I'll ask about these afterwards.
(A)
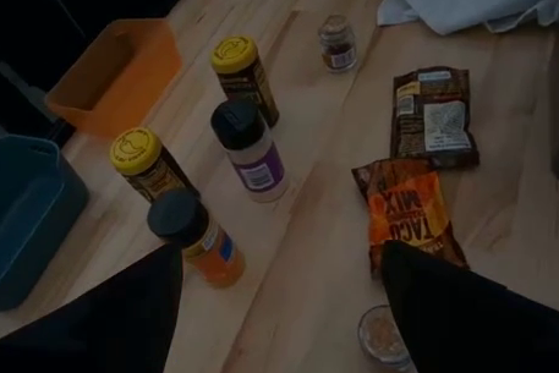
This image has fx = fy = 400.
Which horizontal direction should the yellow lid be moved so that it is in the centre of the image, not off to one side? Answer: Right
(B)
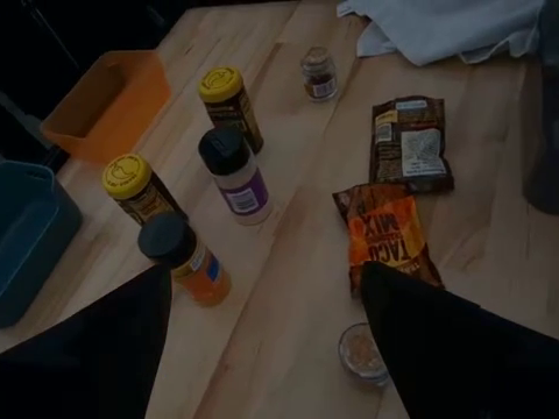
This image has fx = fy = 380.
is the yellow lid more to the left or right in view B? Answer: Left
